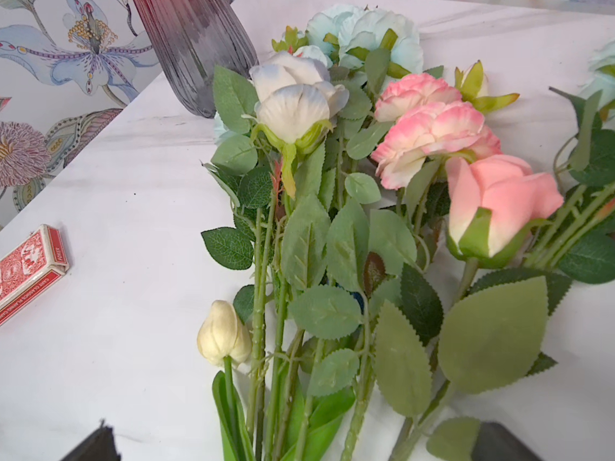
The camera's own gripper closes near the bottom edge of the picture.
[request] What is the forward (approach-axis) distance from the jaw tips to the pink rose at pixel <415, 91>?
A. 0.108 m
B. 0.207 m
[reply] B.
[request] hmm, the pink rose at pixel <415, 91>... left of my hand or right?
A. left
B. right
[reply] B.
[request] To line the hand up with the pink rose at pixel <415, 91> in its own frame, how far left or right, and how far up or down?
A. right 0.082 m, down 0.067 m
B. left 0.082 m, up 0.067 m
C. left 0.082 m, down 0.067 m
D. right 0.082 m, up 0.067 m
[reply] D.
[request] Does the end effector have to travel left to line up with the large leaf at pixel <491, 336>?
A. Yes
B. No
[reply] B.
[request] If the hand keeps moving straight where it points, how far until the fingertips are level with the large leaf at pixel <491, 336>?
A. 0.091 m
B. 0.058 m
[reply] A.
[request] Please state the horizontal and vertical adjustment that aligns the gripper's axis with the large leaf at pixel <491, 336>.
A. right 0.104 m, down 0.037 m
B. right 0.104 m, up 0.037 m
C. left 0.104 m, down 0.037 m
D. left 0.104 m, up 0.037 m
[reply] A.
